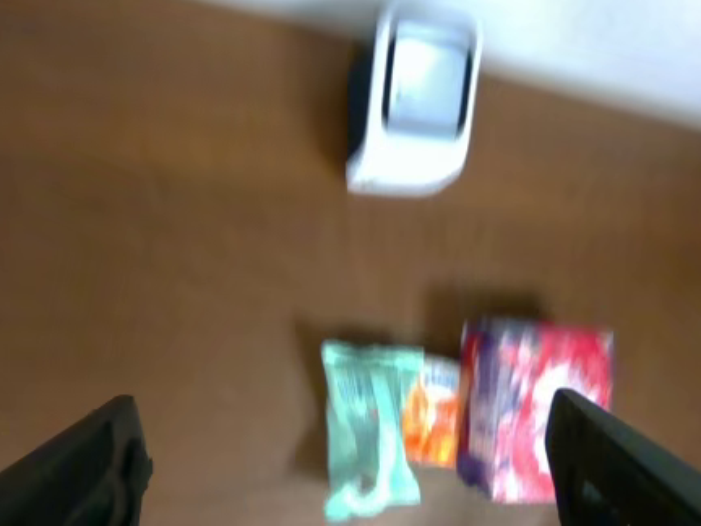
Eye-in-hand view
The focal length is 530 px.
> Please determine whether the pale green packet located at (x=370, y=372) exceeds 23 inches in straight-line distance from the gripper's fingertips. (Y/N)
N
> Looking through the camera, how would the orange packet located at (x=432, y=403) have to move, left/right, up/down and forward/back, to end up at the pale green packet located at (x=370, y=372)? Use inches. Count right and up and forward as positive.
-1.8, 1.0, -0.3
